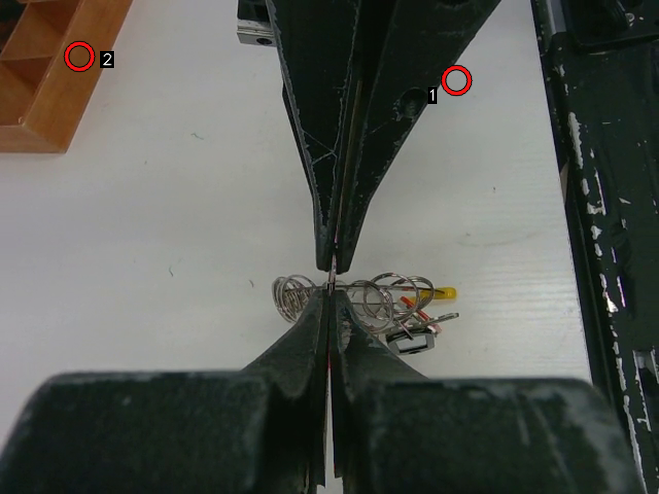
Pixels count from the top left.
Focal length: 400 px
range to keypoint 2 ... 43.1 centimetres.
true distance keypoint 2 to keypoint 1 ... 39.8 centimetres.
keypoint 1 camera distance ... 33.0 centimetres.
